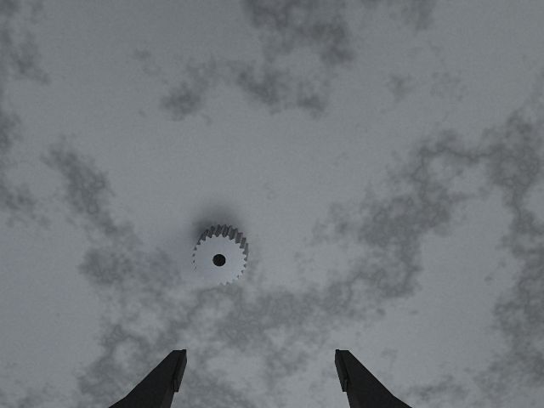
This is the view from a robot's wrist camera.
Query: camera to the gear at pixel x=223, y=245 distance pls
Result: Roughly 9.0 inches.
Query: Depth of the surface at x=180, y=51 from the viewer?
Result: I'd estimate 8.6 inches.
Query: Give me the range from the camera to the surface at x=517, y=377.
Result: Depth: 10.8 inches.
